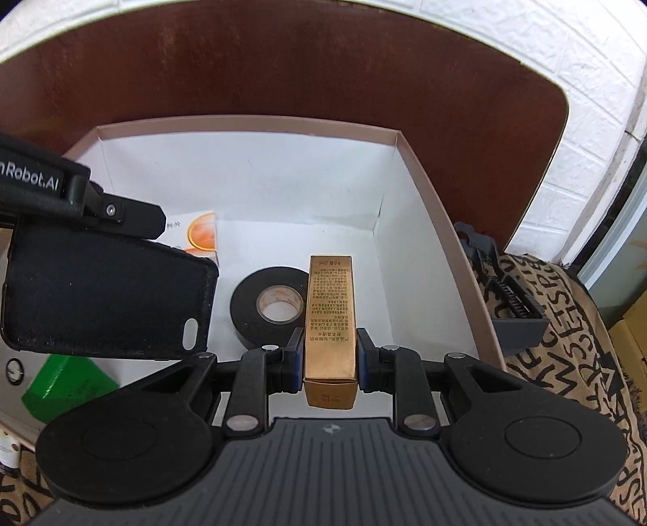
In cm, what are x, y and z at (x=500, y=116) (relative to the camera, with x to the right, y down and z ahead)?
(16.6, -14.4, 24.0)

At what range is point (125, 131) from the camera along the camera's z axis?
218 millimetres

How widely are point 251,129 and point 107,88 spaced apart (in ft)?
0.530

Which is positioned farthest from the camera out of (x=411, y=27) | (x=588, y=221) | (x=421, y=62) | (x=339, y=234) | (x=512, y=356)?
(x=588, y=221)

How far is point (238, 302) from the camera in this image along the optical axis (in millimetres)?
225

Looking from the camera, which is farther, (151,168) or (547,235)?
(547,235)

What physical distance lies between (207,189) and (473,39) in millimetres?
292

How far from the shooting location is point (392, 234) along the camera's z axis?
0.259 metres

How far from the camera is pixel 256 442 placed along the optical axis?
51mm

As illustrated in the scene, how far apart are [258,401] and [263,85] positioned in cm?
24.3

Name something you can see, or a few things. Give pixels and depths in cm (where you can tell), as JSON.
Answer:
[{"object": "tape roll", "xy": [269, 306], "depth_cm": 22.5}, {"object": "gold carton", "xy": [330, 320], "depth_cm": 12.5}, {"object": "white box", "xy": [429, 194], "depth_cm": 18.6}, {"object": "black phone case", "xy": [105, 300]}]

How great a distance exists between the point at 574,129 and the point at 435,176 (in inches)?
9.75

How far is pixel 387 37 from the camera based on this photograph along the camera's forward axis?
0.642 feet

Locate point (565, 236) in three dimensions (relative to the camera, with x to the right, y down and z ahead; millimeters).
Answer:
(420, -46, 425)

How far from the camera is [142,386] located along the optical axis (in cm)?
6.5

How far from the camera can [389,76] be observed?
220 millimetres

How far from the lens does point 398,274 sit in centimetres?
24.0

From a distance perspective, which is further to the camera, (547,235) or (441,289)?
(547,235)
